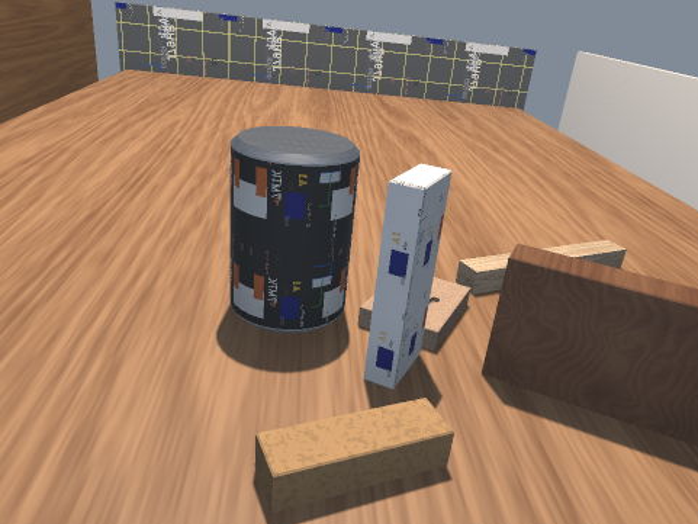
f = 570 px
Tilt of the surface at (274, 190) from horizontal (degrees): 90
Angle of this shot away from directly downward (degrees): 65
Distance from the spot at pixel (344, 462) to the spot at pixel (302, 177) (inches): 5.8
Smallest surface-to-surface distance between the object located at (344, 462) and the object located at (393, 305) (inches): 1.3
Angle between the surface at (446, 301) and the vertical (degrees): 89
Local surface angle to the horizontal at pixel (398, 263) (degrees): 90
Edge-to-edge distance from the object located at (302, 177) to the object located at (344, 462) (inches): 3.8
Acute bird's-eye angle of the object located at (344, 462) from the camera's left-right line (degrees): 23
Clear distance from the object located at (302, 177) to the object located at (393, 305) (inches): 1.6
